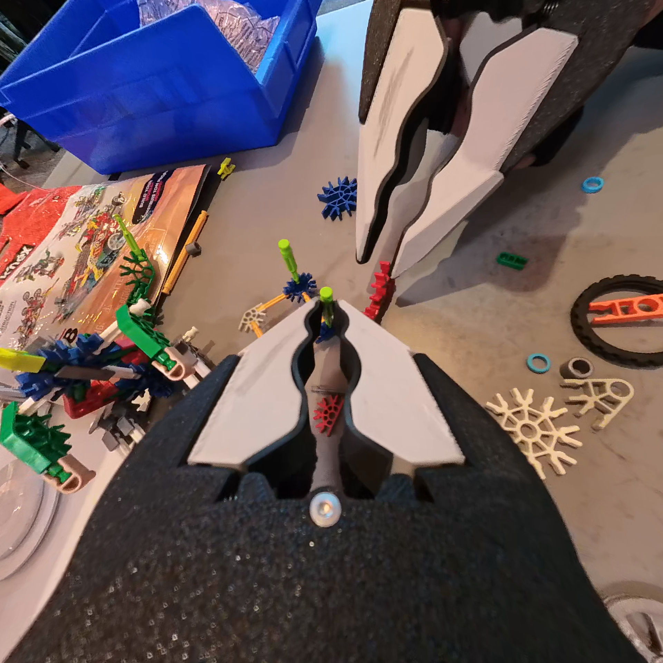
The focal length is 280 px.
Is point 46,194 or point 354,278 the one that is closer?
point 354,278

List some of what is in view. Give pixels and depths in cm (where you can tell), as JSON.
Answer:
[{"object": "lime-green rod", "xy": [325, 299], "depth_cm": 13.4}, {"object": "blue bin", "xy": [161, 82], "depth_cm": 22.7}, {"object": "blue snowflake connector", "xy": [324, 332]}]

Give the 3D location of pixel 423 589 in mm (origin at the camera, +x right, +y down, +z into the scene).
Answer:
(14, 39, 42)

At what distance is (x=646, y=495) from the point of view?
0.110 meters

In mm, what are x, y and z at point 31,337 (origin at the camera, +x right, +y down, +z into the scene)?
(-289, 5, 268)

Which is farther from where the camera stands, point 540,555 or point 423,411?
point 423,411

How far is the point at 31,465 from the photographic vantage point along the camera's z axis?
0.115 meters

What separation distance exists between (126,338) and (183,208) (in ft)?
0.506

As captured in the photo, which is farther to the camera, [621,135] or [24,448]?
[621,135]

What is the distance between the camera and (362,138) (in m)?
0.133

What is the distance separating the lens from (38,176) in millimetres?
2432

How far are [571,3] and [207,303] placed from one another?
0.236 metres

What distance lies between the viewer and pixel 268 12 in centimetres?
31.7

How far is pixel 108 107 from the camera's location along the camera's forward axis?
259 millimetres

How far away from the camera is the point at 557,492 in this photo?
118 mm

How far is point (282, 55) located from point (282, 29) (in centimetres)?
2.3

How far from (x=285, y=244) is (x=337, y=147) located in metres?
0.153

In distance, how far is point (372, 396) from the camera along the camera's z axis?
7.9 cm
